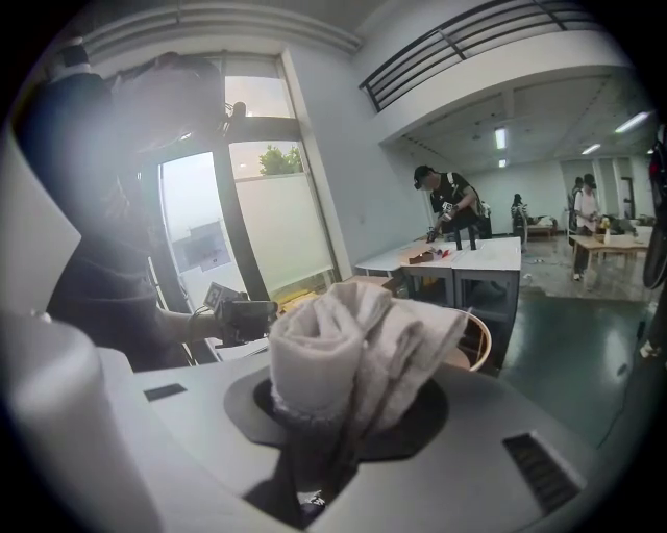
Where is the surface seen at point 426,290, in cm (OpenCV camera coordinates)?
(81.3, 21.7, 130.9)

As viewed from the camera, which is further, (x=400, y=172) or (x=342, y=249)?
(x=400, y=172)

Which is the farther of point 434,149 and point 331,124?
point 434,149

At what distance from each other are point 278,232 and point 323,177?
805 millimetres

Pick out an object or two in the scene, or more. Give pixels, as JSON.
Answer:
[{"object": "cloth", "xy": [355, 344]}]

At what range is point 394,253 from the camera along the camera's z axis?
1.77 metres

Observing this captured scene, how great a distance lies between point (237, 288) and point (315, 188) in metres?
1.47

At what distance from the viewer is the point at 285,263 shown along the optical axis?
172.6 centimetres

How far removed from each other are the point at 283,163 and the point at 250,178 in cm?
46.5

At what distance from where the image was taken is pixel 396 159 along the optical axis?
2.34 metres

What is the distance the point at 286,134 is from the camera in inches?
63.75

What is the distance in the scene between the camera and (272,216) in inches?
64.58

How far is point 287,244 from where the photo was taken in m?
1.74

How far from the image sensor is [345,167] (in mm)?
1745

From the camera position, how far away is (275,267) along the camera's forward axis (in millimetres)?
1668

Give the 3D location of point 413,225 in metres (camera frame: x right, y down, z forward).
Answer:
(1.328, -0.727, 2.544)

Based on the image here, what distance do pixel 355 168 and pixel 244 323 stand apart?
2.12 m
